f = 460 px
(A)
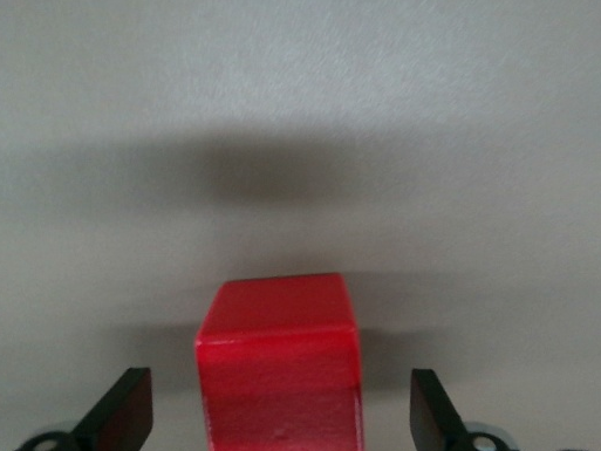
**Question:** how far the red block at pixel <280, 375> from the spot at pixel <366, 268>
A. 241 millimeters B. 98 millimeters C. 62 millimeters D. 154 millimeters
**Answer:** C. 62 millimeters

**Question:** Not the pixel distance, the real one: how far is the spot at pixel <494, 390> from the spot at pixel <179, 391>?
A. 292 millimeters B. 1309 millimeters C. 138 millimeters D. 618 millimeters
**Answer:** C. 138 millimeters

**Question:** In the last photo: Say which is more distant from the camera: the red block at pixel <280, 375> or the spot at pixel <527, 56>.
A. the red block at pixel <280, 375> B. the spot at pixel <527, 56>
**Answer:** B. the spot at pixel <527, 56>

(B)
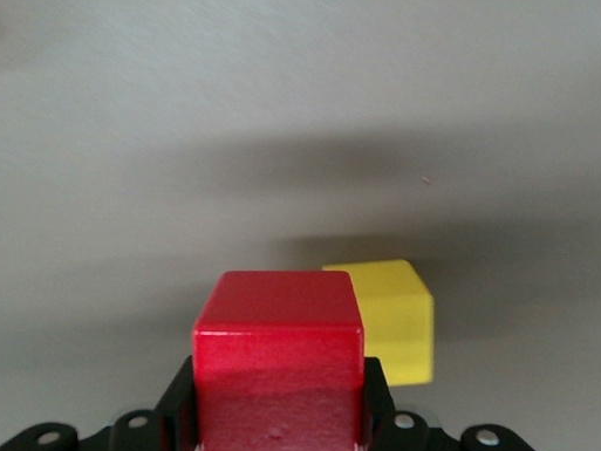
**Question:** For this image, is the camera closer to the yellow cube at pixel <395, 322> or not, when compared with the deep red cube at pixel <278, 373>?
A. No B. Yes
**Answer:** A. No

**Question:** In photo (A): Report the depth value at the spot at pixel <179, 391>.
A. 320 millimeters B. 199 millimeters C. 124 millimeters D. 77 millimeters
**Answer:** B. 199 millimeters

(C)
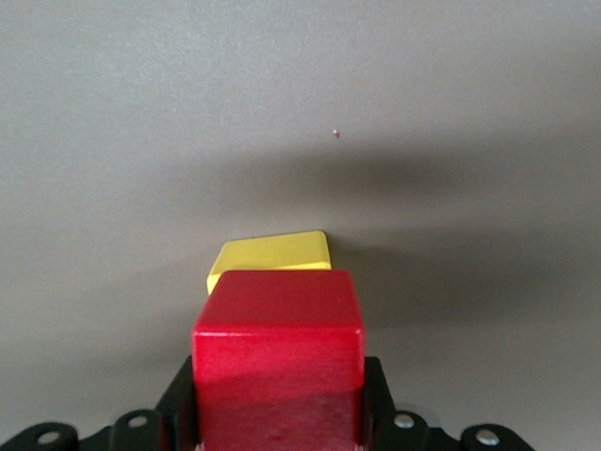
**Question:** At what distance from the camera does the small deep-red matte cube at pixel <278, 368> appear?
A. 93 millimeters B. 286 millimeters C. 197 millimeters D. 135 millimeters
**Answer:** D. 135 millimeters

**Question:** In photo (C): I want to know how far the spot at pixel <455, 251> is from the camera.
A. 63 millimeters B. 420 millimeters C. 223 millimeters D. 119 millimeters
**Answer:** C. 223 millimeters

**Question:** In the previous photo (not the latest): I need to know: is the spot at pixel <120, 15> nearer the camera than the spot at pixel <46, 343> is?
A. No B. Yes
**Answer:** B. Yes

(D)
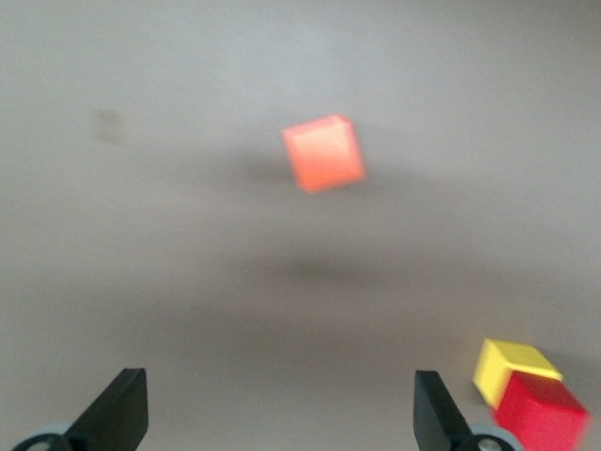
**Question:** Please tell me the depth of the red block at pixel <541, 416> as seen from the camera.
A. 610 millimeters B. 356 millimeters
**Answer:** B. 356 millimeters

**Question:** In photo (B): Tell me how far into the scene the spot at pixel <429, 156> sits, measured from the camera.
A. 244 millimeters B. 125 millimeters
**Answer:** A. 244 millimeters

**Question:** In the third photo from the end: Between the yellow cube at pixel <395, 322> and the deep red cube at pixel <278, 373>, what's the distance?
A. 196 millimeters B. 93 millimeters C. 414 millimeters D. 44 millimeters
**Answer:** B. 93 millimeters

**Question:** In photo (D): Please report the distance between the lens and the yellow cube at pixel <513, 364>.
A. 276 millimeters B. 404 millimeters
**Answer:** B. 404 millimeters

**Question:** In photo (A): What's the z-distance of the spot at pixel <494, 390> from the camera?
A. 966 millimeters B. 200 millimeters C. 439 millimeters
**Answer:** B. 200 millimeters

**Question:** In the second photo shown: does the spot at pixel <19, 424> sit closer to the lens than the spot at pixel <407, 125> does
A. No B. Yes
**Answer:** A. No

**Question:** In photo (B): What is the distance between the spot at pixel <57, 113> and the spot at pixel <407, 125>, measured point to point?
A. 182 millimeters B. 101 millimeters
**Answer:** A. 182 millimeters

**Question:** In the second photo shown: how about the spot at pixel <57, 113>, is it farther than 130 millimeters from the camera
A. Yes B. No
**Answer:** A. Yes

